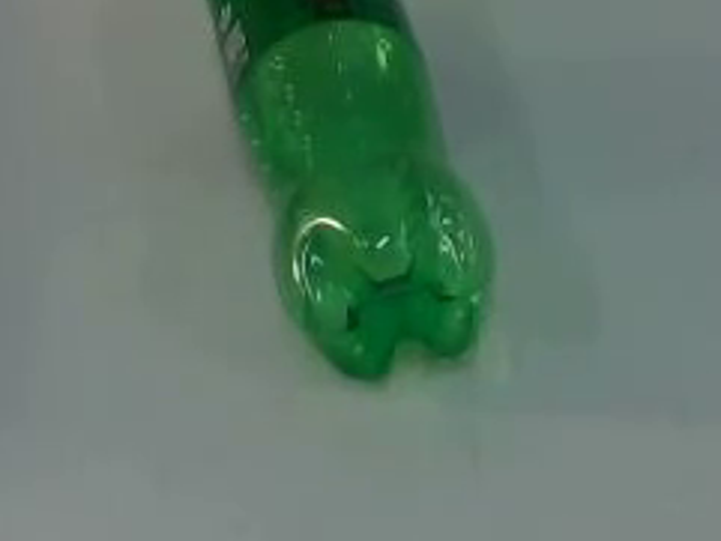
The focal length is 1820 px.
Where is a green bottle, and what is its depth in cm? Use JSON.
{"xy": [381, 243], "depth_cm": 48.7}
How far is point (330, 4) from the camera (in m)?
0.539
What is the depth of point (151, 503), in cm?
49.5
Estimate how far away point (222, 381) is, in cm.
52.3
